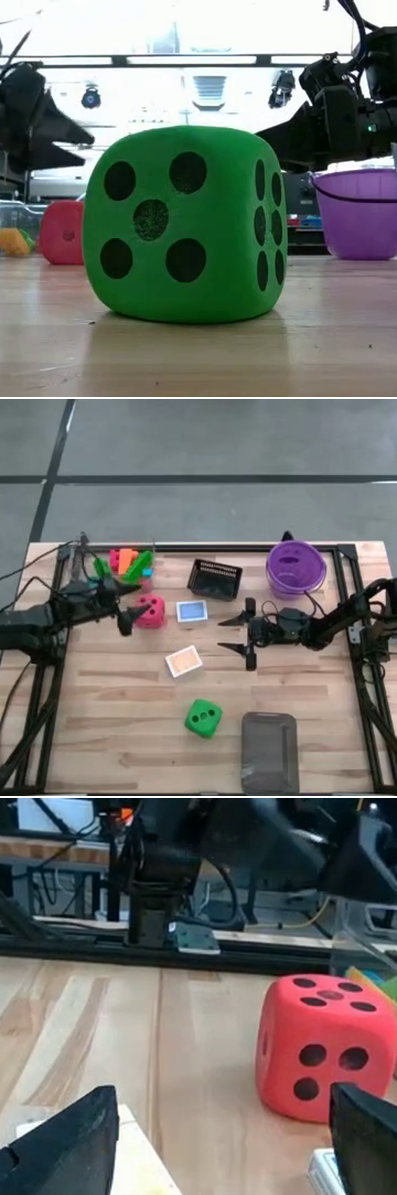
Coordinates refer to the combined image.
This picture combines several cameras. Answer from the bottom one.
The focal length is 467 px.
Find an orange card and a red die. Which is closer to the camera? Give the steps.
Orange card: at (135, 1193), depth ≈ 22.9 cm
Red die: at (327, 1046), depth ≈ 29.0 cm
Comparison: 22.9 < 29.0
Answer: orange card
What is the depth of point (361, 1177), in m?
0.099
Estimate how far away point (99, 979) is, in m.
0.514
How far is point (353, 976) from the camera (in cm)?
47.5
